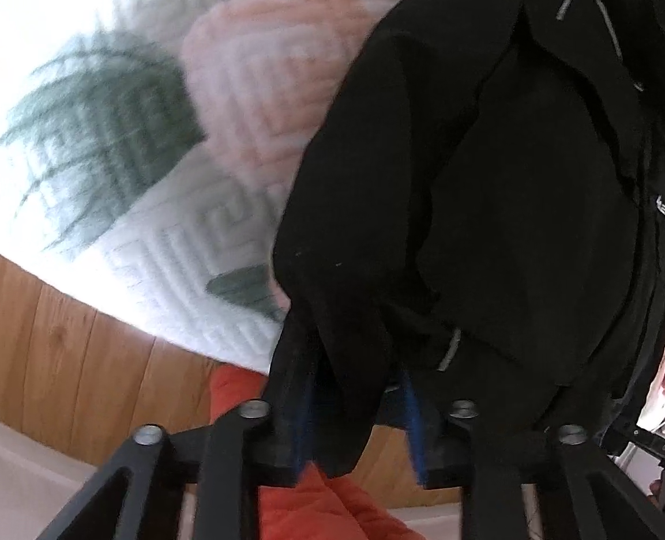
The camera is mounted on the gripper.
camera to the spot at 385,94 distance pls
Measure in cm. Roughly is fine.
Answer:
10 cm.
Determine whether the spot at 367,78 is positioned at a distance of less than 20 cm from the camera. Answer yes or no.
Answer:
Yes.
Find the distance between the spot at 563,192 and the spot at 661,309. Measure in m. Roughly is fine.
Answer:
0.27 m.
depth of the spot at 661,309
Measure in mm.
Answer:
251 mm.
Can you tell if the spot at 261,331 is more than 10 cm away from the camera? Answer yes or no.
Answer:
Yes.
